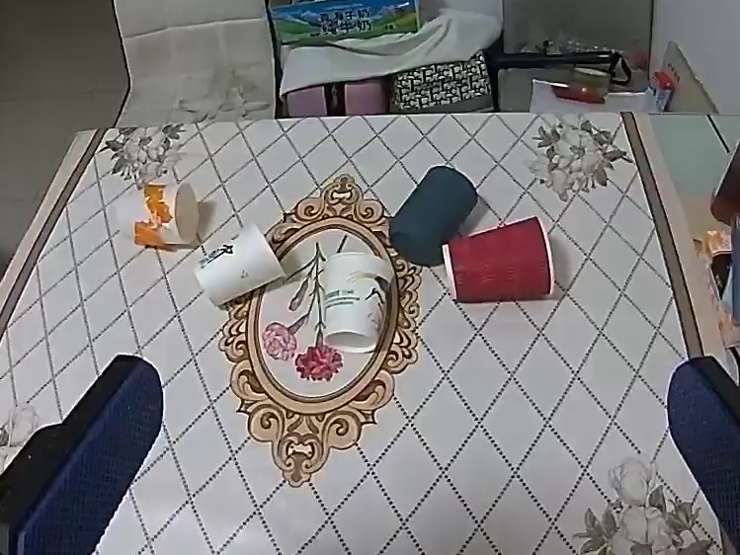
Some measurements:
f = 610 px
If the picture were gradually cropped from its right side, which of the red cup at pixel 493,266 or the white paper cup at pixel 240,266 would survive longer?
The white paper cup.
If the white paper cup at pixel 240,266 were moved halfway toward the red cup at pixel 493,266, would it then be left of the red cup at pixel 493,266 in the camera's view?
Yes.
